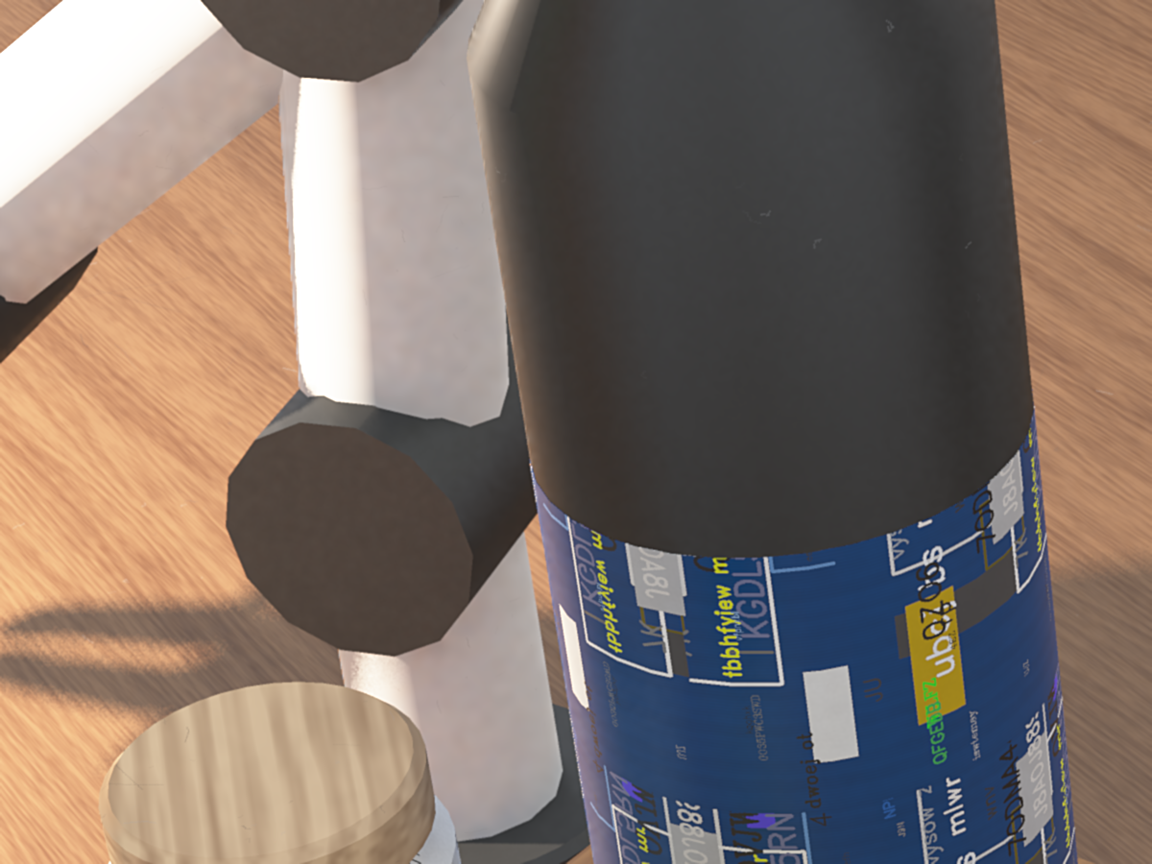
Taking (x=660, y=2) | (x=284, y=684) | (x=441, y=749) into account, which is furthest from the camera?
(x=441, y=749)

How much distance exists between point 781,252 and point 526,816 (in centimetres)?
106.9

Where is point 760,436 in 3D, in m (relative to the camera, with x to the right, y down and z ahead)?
(0.030, 0.001, 0.755)

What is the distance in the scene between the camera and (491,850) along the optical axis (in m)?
1.778

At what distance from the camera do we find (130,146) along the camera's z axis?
1.668 metres

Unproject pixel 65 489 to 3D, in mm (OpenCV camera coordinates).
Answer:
(-236, 26, 2140)

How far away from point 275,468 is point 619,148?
0.976m

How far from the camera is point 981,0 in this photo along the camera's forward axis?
0.754 metres

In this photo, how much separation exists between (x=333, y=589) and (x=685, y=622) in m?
0.949

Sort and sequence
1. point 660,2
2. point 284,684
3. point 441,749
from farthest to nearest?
1. point 441,749
2. point 284,684
3. point 660,2

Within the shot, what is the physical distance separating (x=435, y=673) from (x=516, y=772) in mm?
59

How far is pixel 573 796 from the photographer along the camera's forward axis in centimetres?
180.3

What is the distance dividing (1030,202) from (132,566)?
49.3 centimetres

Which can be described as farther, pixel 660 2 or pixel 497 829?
pixel 497 829

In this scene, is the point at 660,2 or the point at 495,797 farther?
the point at 495,797

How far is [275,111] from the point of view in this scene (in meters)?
2.465

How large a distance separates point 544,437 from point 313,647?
1215mm

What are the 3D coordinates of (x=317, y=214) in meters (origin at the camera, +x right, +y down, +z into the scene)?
(-0.093, -0.078, 1.657)

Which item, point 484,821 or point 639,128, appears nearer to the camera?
point 639,128

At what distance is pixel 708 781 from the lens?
793mm

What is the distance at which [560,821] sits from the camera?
1.789 m

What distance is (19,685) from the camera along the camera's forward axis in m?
1.995

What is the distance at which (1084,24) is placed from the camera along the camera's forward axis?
95.54 inches
